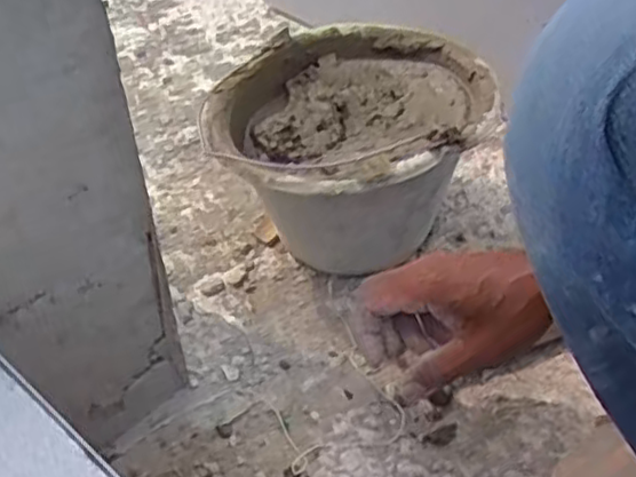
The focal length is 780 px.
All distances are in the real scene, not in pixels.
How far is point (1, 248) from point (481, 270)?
11.82 inches

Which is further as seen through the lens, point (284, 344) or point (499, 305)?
point (284, 344)

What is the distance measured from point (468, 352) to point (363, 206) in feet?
0.610

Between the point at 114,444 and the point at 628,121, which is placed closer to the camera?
the point at 628,121

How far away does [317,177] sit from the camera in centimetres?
60.8

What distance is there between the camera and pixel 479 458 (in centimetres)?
61.0

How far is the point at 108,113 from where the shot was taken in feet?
1.523

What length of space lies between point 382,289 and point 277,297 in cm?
21.6

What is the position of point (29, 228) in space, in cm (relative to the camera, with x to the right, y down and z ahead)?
(-17.1, -0.6, 46.5)

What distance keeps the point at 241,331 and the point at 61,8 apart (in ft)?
1.204

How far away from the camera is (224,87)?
2.287 feet

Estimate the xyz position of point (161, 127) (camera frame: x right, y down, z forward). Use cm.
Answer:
(-19.3, -13.7, 96.4)

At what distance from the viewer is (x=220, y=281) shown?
29.75 inches

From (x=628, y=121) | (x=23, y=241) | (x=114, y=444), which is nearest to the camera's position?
(x=628, y=121)

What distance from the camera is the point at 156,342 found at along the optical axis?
1.960 ft

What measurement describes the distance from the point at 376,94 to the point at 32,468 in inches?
20.53

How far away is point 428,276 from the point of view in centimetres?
52.6

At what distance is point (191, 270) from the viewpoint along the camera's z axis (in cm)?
77.3

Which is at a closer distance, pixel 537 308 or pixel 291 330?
pixel 537 308

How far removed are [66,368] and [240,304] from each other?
0.723 ft

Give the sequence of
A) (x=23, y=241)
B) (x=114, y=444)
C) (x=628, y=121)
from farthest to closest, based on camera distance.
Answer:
1. (x=114, y=444)
2. (x=23, y=241)
3. (x=628, y=121)

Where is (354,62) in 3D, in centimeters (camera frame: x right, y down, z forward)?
(3.6, -17.6, 77.2)

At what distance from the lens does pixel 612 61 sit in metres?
0.276
